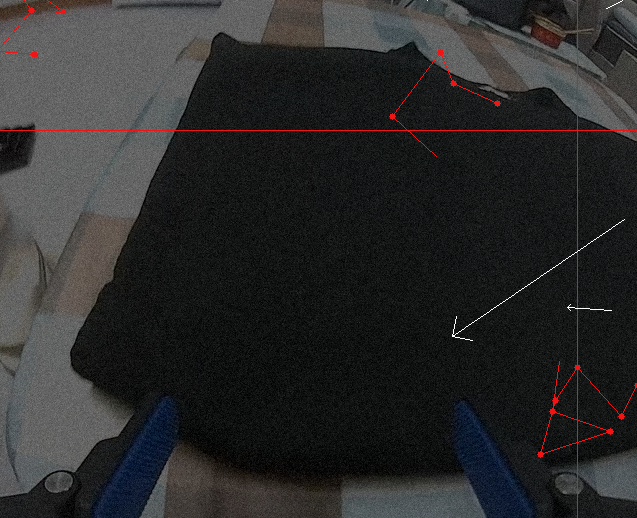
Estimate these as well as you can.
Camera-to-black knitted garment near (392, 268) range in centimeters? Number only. 20.7
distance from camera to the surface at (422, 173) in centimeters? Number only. 26.1
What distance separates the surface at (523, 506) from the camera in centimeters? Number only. 6.3
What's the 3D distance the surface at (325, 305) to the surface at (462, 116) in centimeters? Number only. 22.1
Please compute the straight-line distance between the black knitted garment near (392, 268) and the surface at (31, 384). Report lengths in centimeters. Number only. 18.4
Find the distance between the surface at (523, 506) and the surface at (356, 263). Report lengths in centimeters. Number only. 15.0
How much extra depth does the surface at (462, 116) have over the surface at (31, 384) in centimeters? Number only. 16.6
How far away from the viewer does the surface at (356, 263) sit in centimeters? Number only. 20.4
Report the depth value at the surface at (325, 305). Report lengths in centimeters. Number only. 18.7
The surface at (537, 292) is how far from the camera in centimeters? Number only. 21.5
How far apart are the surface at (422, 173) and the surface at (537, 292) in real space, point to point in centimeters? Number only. 10.5
